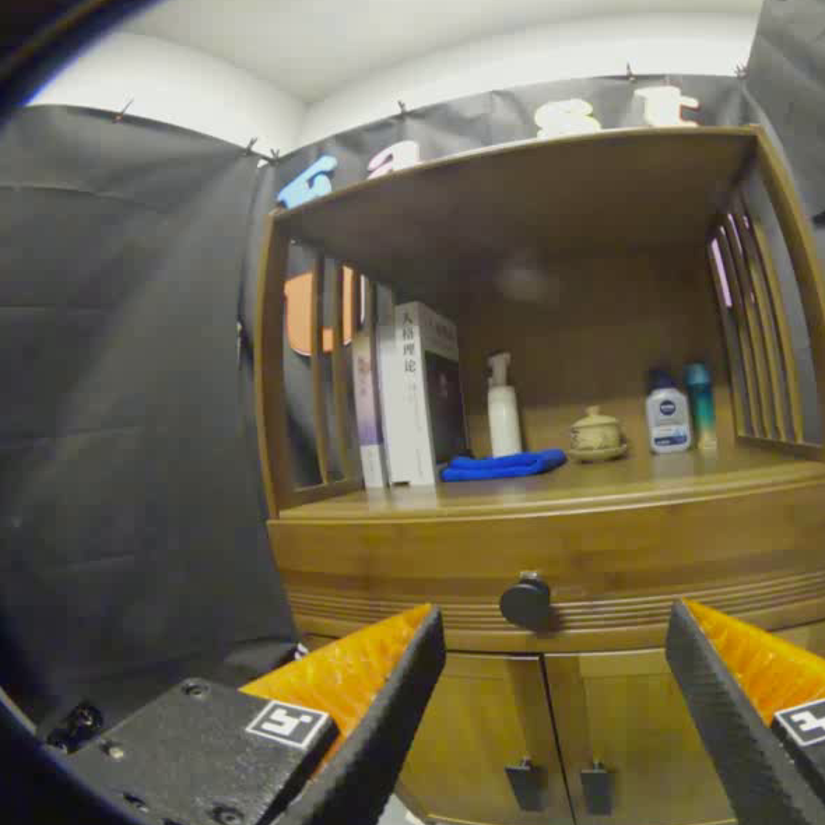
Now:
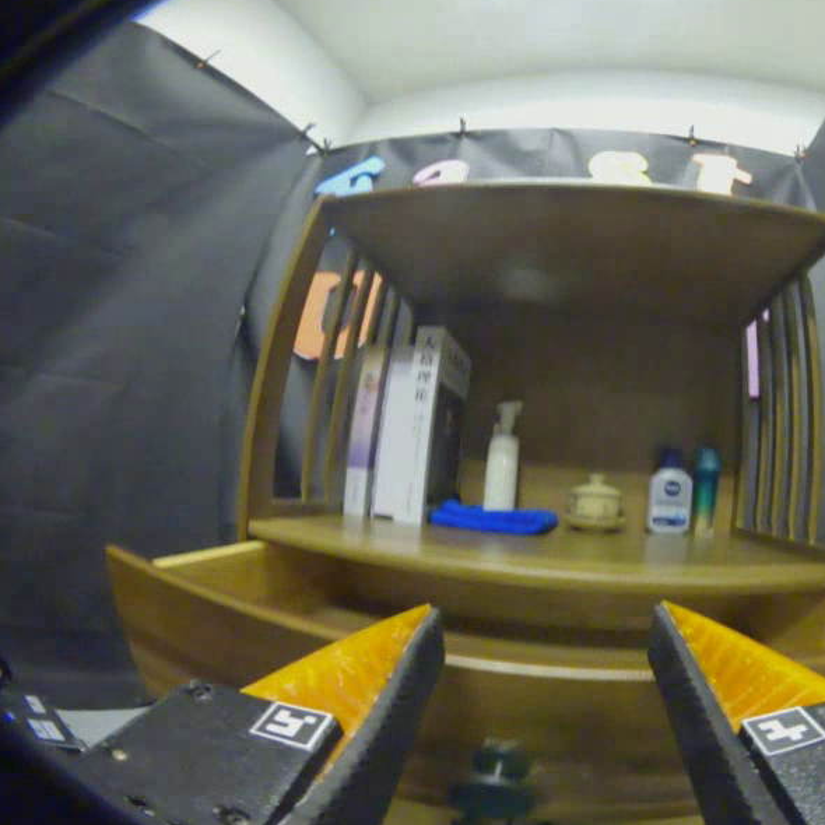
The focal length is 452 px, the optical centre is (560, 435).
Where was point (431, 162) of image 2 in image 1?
[381, 148]
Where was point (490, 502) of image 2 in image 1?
[498, 450]
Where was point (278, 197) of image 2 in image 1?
[243, 214]
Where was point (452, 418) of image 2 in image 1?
[447, 381]
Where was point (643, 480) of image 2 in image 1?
[639, 404]
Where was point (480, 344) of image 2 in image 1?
[459, 308]
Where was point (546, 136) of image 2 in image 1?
[486, 100]
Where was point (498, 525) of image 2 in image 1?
[508, 470]
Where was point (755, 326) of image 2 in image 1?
[716, 241]
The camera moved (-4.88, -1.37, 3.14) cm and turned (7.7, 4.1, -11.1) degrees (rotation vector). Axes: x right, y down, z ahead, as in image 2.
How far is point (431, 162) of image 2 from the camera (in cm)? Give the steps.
Same point in image 1: (381, 148)
Lens distortion: too large to triangulate
Depth ≈ 111.7 cm
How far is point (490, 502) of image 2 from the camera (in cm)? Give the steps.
Same point in image 1: (498, 450)
Lens distortion: too large to triangulate
Depth ≈ 61.3 cm
